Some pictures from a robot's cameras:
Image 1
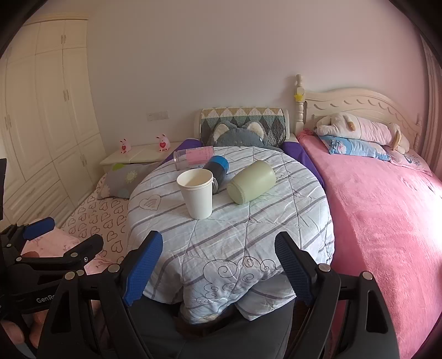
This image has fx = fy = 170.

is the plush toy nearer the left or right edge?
Right.
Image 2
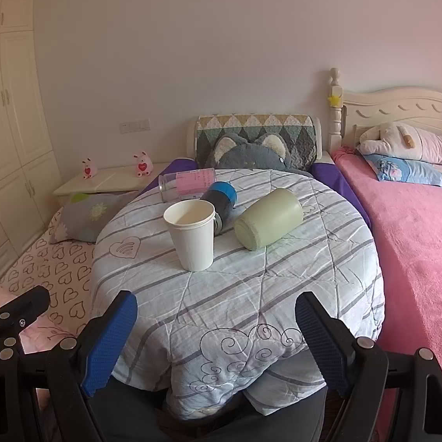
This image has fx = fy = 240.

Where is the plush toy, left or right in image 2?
Left.
